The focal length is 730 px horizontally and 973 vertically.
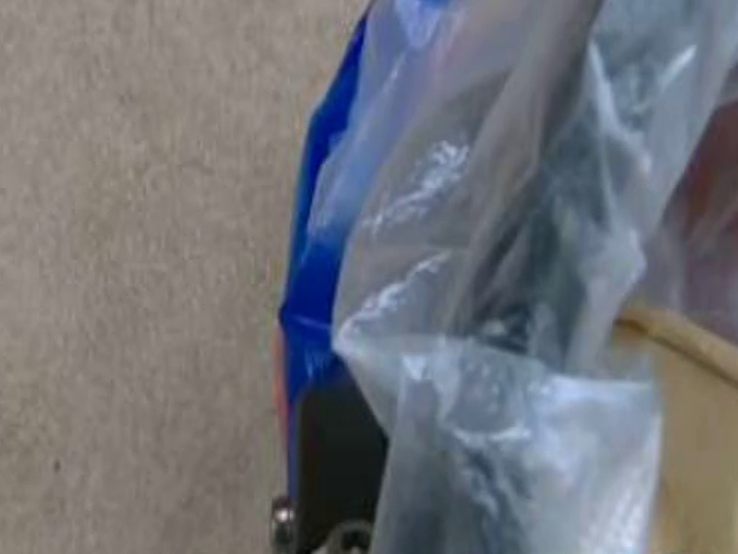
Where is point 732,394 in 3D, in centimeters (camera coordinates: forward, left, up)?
(16.4, -8.0, -2.0)

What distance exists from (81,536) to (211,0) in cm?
22.4

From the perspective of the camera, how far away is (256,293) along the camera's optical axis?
38.9 centimetres

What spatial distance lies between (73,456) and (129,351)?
48mm

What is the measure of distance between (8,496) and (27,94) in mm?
152

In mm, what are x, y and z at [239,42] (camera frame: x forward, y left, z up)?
(407, 72, 96)

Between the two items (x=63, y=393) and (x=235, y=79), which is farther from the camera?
(x=235, y=79)

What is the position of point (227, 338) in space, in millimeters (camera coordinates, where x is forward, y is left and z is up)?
(381, 75, -24)

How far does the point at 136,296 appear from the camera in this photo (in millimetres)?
369

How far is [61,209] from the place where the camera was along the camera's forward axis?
0.363 metres

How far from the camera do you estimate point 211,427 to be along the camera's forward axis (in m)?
0.371

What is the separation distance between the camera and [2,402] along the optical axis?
1.119 feet

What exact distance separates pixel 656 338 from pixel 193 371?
0.260 meters

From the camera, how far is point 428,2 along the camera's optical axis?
5.35 inches

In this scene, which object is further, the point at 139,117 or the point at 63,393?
the point at 139,117

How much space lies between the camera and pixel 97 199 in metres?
0.370

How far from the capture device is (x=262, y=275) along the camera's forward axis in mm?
391

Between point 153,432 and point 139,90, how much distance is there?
135 mm

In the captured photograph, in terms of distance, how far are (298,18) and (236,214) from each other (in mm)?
93

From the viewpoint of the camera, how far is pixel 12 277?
35.1 cm
